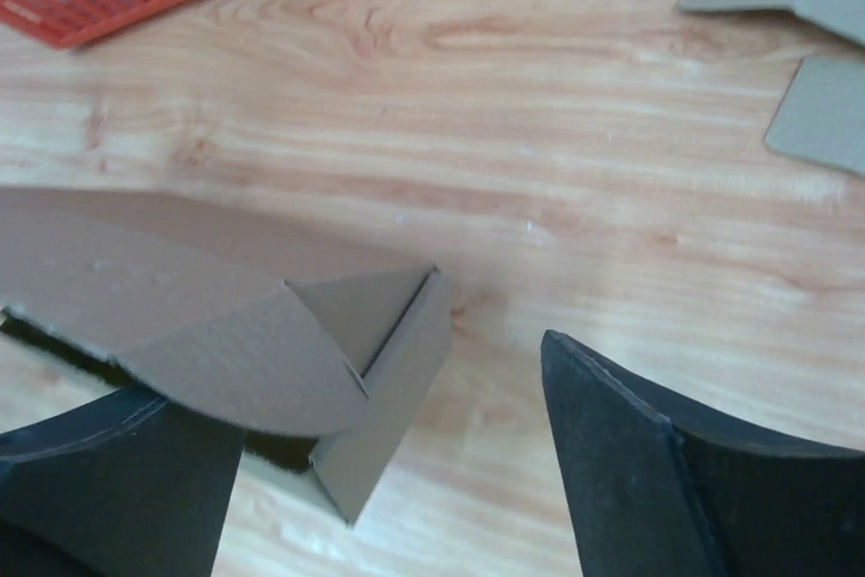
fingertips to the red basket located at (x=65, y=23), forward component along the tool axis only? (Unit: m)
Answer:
0.266m
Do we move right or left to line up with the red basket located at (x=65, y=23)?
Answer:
left
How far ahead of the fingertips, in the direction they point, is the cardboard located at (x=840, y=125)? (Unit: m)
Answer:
0.117m
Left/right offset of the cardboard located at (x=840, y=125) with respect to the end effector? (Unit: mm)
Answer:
right by 200mm
